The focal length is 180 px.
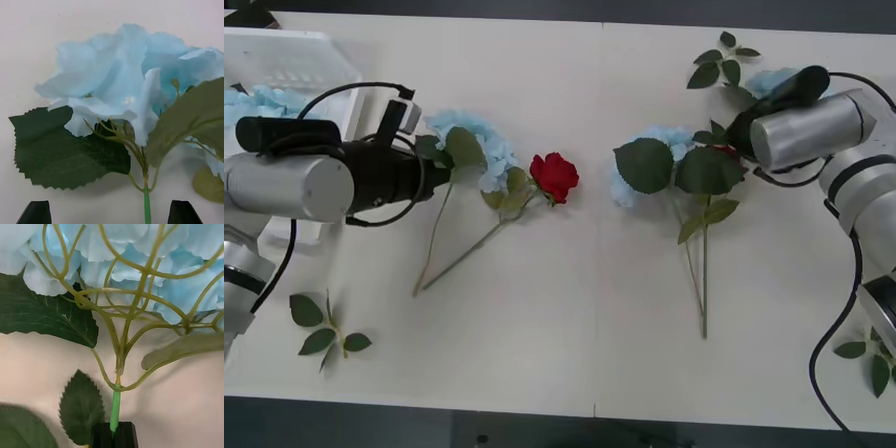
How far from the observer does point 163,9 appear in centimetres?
22.7

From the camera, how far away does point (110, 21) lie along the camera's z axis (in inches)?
8.38

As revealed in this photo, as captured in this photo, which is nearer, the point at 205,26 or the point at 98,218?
the point at 98,218

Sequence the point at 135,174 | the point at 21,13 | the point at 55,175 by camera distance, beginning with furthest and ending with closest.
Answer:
1. the point at 21,13
2. the point at 135,174
3. the point at 55,175

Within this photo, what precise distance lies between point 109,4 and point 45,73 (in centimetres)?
11.6

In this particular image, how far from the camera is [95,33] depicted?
0.676 feet

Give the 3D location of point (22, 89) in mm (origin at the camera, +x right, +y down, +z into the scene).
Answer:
(-88, -22, 179)

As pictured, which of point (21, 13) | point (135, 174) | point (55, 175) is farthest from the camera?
point (21, 13)

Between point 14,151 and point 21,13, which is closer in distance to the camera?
point 14,151

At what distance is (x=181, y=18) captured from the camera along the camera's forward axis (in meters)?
0.226

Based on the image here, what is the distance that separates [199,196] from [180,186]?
2.0 cm

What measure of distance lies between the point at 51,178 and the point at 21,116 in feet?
0.212

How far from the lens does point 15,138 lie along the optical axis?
164mm

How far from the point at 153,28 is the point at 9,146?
0.655 feet

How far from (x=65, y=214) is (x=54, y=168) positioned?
42mm

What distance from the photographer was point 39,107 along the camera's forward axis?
0.171 m

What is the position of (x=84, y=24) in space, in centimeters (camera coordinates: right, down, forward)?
(-3.1, -9.9, 20.7)

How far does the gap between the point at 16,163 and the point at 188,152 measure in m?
0.160

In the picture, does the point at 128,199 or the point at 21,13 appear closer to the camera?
the point at 128,199

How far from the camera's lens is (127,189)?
0.164m

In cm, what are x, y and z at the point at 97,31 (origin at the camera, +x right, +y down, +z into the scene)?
(-1.7, -9.1, 20.7)

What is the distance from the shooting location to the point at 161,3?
22.9cm

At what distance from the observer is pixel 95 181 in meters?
0.164
